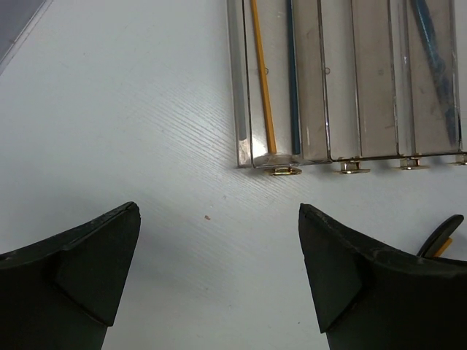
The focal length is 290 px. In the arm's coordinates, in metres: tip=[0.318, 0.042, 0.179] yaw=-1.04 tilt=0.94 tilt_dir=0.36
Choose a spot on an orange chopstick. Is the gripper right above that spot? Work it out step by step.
Orange chopstick: pixel (263, 80)
Where the gripper would land: (188, 198)
Offset right in the picture ≈ 0.083 m
Offset up in the picture ≈ 0.135 m
Picture right, in the arm's axes = (cos(yaw), sin(yaw)) = (cos(-1.04), sin(-1.04)) = (0.506, -0.862)
Picture up, in the arm's axes = (-sin(yaw), cos(yaw)) = (0.862, 0.506)
Move = offset right × picture right + offset up × picture up = 0.083 × (0.506, -0.862) + 0.135 × (0.862, 0.506) = (0.158, -0.003) m
Goal = tip + move = (0.318, 0.042) + (0.158, -0.003) = (0.476, 0.039) m
Length of the move = √(0.158² + (-0.003)²) = 0.158 m
Lined up (within 0.02 m)? 0.158 ≥ 0.02, so no
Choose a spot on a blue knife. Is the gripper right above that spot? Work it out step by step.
Blue knife: pixel (432, 58)
Where the gripper would land: (188, 198)
Offset right in the picture ≈ 0.316 m
Offset up in the picture ≈ 0.182 m
Picture right, in the arm's axes = (cos(yaw), sin(yaw)) = (cos(-1.04), sin(-1.04)) = (0.506, -0.862)
Picture up, in the arm's axes = (-sin(yaw), cos(yaw)) = (0.862, 0.506)
Move = offset right × picture right + offset up × picture up = 0.316 × (0.506, -0.862) + 0.182 × (0.862, 0.506) = (0.317, -0.180) m
Goal = tip + move = (0.318, 0.042) + (0.317, -0.180) = (0.635, -0.138) m
Length of the move = √(0.317² + (-0.180)²) = 0.365 m
Lined up (within 0.02 m)? 0.365 ≥ 0.02, so no
